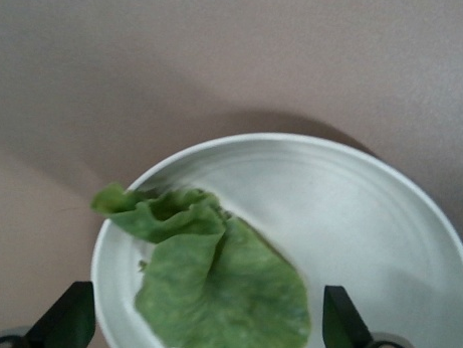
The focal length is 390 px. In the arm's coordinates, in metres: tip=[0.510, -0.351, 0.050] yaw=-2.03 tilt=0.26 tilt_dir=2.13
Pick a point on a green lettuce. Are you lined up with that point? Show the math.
Green lettuce: pixel (221, 284)
Going straight down, the gripper lands at: (225, 250)
Offset right in the image ≈ -0.004 m
Offset up in the image ≈ -0.024 m
Image right, in the arm's axes = (cos(yaw), sin(yaw)) = (cos(-2.03), sin(-2.03)) = (-0.443, -0.896)
Image up, in the arm's axes = (-sin(yaw), cos(yaw)) = (0.896, -0.443)
Move = offset right · image right + offset up · image up = -0.004 · (-0.443, -0.896) + (-0.024) · (0.896, -0.443) = (-0.020, 0.014) m
Target = tip + move = (0.510, -0.351) + (-0.020, 0.014) = (0.490, -0.337) m
Distance to move = √((-0.020)² + 0.014²) = 0.024 m
Lined up (within 0.02 m)? 0.024 ≥ 0.02, so no
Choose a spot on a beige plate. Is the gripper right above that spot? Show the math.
Beige plate: pixel (371, 242)
Going straight down, the gripper lands at: (225, 250)
Offset right in the image ≈ 0.076 m
Offset up in the image ≈ 0.003 m
Image right, in the arm's axes = (cos(yaw), sin(yaw)) = (cos(-2.03), sin(-2.03)) = (-0.443, -0.896)
Image up, in the arm's axes = (-sin(yaw), cos(yaw)) = (0.896, -0.443)
Move = offset right · image right + offset up · image up = 0.076 · (-0.443, -0.896) + 0.003 · (0.896, -0.443) = (-0.031, -0.069) m
Target = tip + move = (0.510, -0.351) + (-0.031, -0.069) = (0.479, -0.420) m
Distance to move = √((-0.031)² + (-0.069)²) = 0.076 m
Lined up (within 0.02 m)? 0.076 ≥ 0.02, so no
